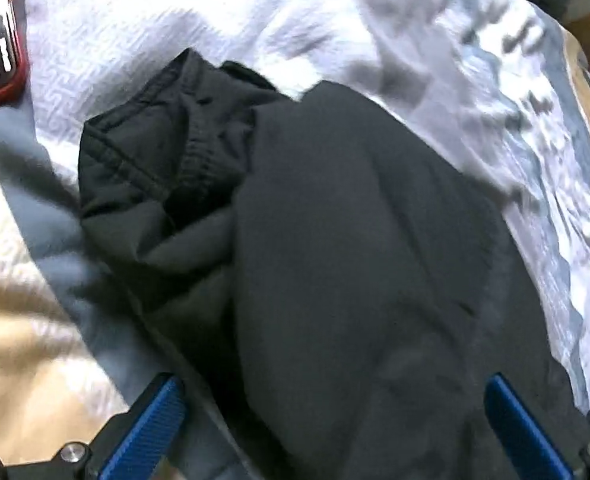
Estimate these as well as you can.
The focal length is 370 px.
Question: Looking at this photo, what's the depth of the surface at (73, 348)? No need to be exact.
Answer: About 10 cm from the camera.

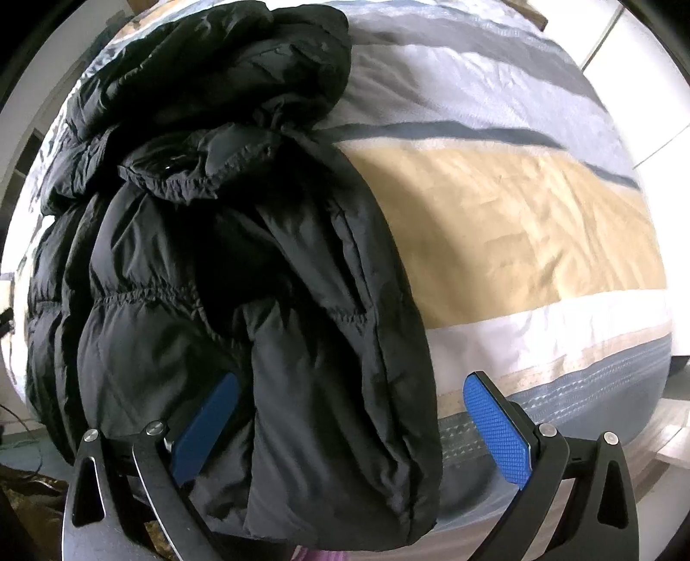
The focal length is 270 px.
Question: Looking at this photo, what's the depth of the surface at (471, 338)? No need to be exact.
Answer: About 19 cm from the camera.

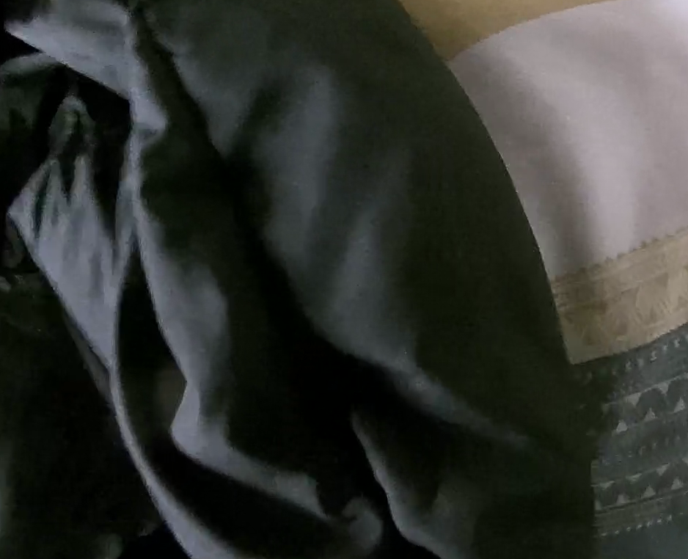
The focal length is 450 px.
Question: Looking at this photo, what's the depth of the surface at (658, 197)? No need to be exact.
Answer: About 7 cm from the camera.

